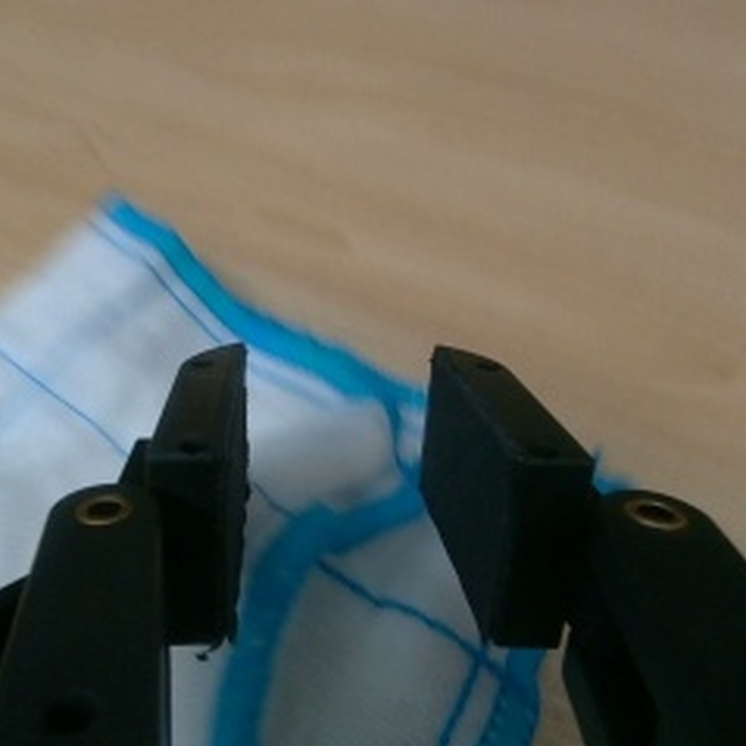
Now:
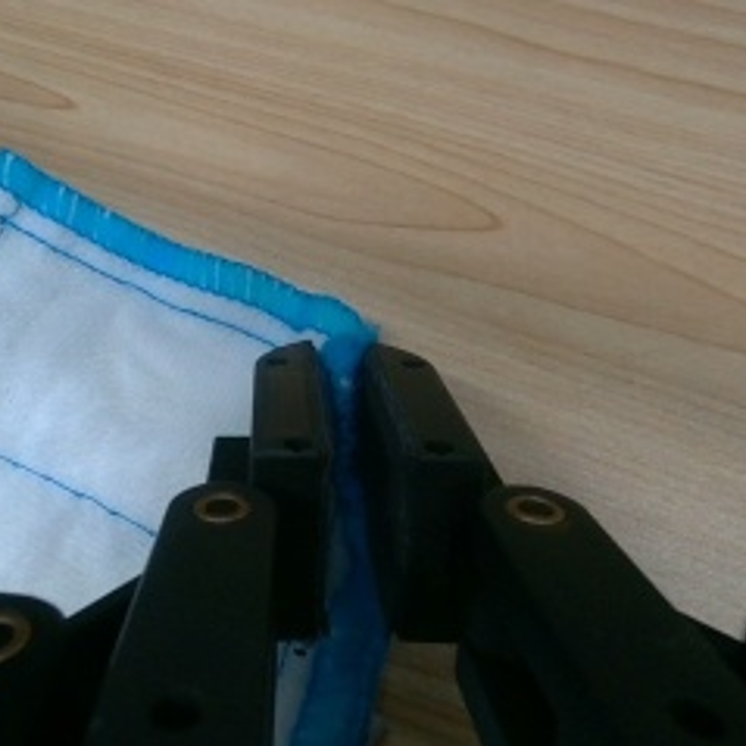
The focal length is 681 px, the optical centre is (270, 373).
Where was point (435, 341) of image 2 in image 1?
[680, 470]
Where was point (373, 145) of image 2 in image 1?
[608, 293]
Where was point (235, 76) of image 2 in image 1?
[480, 223]
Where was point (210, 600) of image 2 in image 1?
on the gripper
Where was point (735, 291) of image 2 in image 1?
out of view
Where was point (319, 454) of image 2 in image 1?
on the gripper
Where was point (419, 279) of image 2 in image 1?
[661, 414]
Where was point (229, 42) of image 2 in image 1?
[471, 193]
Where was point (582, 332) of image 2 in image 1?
out of view
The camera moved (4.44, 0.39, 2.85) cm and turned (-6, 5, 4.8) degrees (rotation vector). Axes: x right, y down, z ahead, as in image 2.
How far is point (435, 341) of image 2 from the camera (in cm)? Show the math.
Match in image 1: (680, 470)
Lens distortion: small
Without the rotation = (680, 470) rotated by (6, -5, -4.8) degrees = (604, 365)
Parallax in x = 604 - 435 = 169 px
Pixels from centre = 604 - 270 = 334 px
Depth = (focal length · move right - pixels from centre · move ahead) / parallax = (681 · 4.44 - 334 · 2.85) / 169 = (3023.64 - 951.9) / 169 = 2071.74 / 169 = 12.3 cm
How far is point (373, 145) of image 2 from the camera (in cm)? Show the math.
Match in image 1: (608, 293)
Lens distortion: small
Without the rotation = (608, 293) rotated by (6, -5, -4.8) degrees = (532, 199)
Parallax in x = 532 - 373 = 159 px
Pixels from centre = 532 - 270 = 262 px
Depth = (focal length · move right - pixels from centre · move ahead) / parallax = (681 · 4.44 - 262 · 2.85) / 159 = (3023.64 - 746.7) / 159 = 2276.94 / 159 = 14.3 cm
